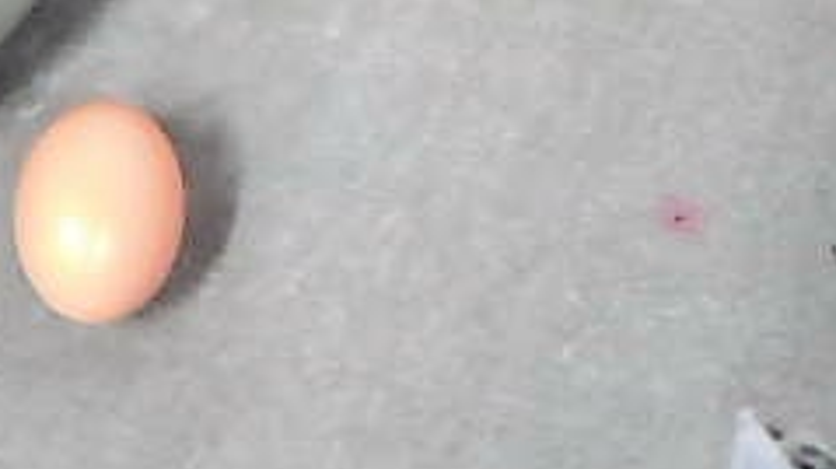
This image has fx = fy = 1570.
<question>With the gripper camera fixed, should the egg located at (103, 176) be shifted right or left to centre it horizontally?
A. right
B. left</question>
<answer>A. right</answer>
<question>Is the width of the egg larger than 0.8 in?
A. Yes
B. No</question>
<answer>A. Yes</answer>
